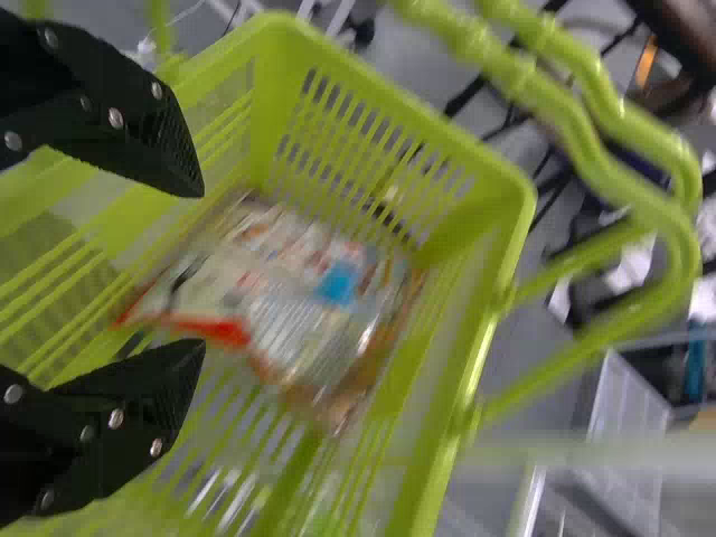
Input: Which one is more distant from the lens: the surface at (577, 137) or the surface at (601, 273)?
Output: The surface at (601, 273).
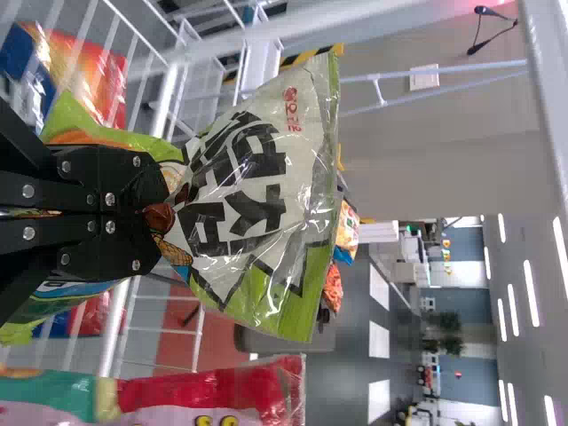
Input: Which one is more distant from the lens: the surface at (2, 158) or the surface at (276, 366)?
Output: The surface at (276, 366).
